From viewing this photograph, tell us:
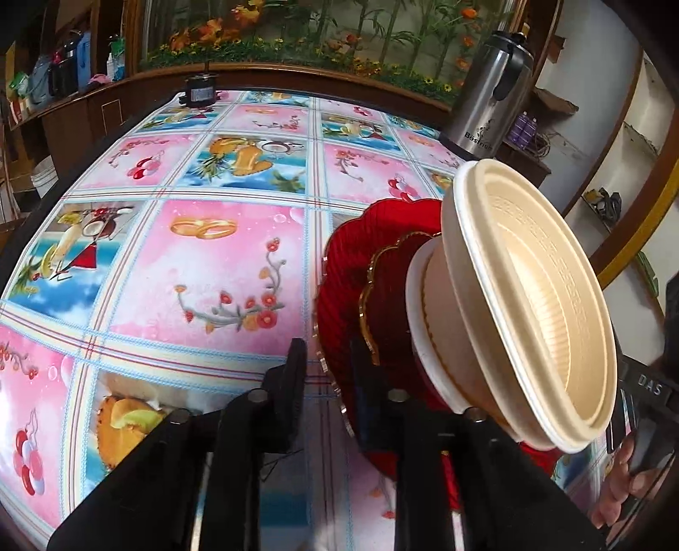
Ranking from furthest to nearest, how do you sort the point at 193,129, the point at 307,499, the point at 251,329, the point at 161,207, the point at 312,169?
the point at 193,129
the point at 312,169
the point at 161,207
the point at 251,329
the point at 307,499

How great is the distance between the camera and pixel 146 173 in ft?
0.69

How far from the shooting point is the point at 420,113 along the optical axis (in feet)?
3.44

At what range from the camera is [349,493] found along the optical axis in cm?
9.7

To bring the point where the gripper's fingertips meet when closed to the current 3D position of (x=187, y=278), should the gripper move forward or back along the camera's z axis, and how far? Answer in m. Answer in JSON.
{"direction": "forward", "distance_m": 0.023}

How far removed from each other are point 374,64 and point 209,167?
1.17 m

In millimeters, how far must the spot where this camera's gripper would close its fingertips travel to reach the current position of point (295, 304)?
39

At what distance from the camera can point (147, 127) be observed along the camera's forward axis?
0.28 meters

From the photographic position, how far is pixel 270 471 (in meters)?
0.10

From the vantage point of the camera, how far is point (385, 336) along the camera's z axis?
12.5 cm

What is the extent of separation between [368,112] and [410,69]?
897 mm

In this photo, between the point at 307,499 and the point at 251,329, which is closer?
the point at 307,499

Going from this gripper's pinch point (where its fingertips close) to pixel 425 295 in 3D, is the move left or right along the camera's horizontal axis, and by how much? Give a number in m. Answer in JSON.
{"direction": "right", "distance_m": 0.046}

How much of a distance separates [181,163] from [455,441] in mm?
311

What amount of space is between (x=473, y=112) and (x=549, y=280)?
421mm

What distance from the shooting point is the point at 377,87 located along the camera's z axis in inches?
37.33

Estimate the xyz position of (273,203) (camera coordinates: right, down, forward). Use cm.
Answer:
(-4.4, -6.2, 21.3)

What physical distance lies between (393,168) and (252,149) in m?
0.18

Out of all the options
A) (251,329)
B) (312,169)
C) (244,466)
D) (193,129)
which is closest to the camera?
(244,466)

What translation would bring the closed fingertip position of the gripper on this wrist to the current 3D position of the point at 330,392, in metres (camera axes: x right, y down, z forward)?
(0.002, 0.027, 0.000)

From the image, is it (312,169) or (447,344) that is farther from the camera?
(312,169)

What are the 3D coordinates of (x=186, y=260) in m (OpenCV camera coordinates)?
(-0.096, -0.011, 0.161)

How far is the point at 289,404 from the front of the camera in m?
0.08

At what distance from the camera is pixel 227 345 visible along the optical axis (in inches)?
5.29

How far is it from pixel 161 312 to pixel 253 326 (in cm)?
5.9

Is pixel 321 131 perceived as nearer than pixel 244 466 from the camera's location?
No

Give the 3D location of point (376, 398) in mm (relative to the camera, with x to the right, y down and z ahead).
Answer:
(16, 40, 78)
